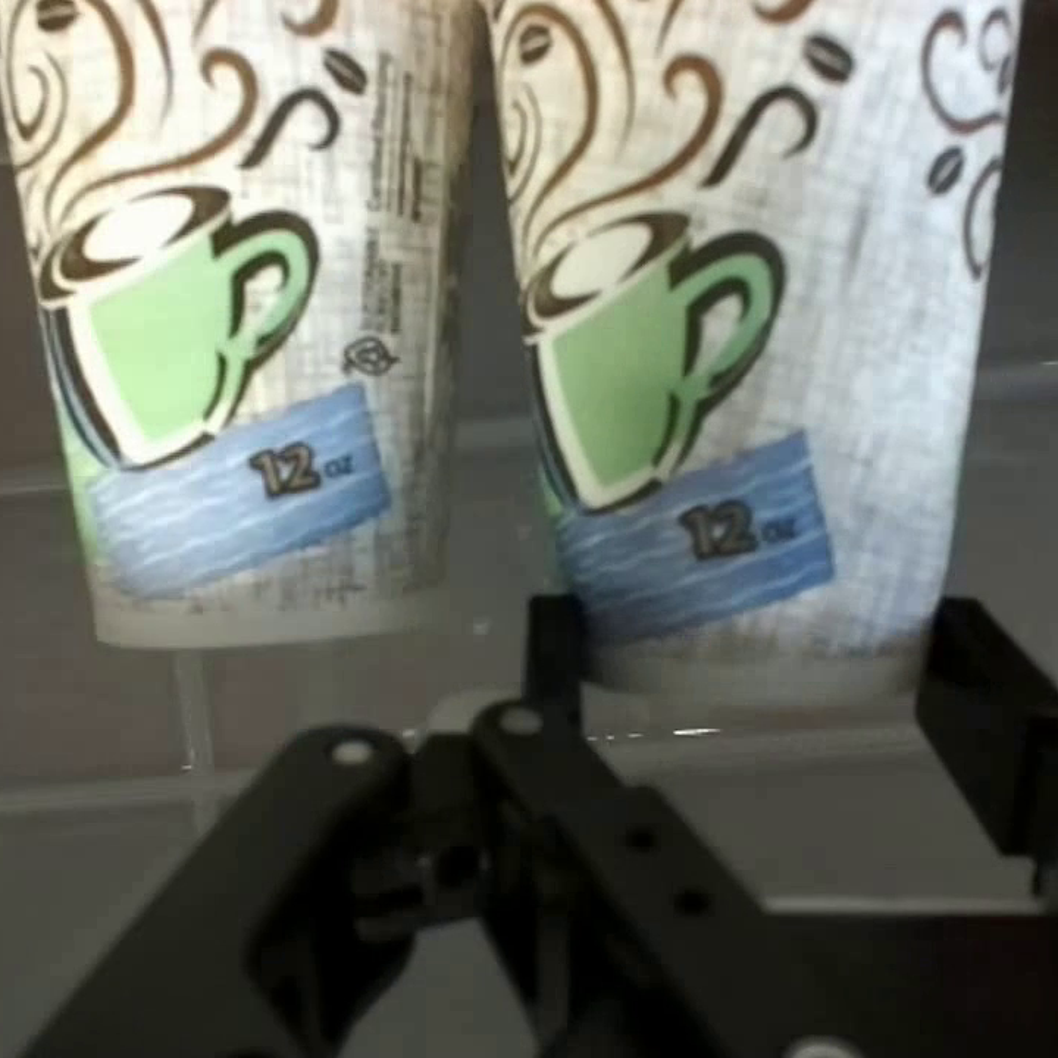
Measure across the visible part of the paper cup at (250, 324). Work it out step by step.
Physical size ≈ 6.2 cm
Opposite edges: (43, 324), (451, 324)
Apparent size = 451 − 43 = 408 px
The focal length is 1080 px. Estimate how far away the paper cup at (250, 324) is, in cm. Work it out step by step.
Distance from the camera = focal length × physical size / apparent size = 1080 × 6.2 / 408 = 16.4 cm
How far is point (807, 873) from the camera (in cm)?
32.9
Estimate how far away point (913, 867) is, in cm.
32.6
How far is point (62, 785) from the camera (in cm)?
34.4
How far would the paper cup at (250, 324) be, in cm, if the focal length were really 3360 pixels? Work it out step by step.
Distance from the camera = focal length × physical size / apparent size = 3360 × 6.2 / 408 = 51.1 cm
